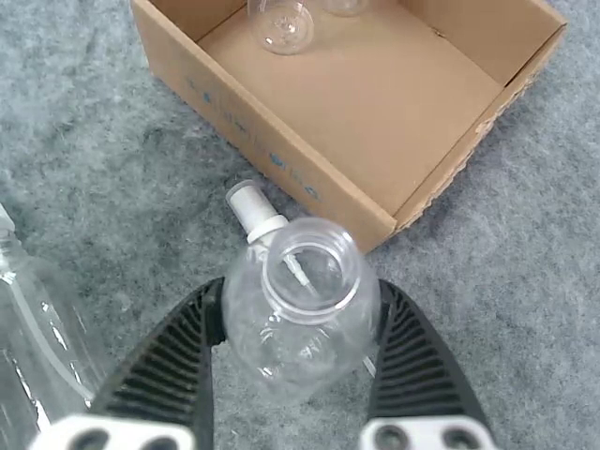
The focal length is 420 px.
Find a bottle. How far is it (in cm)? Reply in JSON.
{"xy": [301, 290], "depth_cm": 11.3}
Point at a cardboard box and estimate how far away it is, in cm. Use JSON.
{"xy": [363, 122], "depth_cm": 24.2}
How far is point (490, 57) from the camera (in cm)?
25.6
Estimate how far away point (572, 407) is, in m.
0.212
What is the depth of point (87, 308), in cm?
19.5
